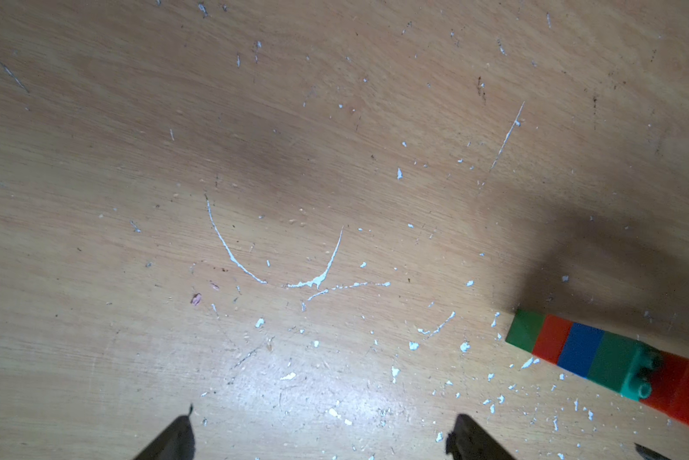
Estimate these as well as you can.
the blue block lateral side vs the fingertips: right
L/R offset from the fingertips to the dark green brick at (527, 322): right 0.184 meters
jaw tips to the blue block forward along the tool axis: 0.090 meters
the dark green brick at (527, 322) forward offset from the gripper tips along the gripper's axis: 0.138 meters
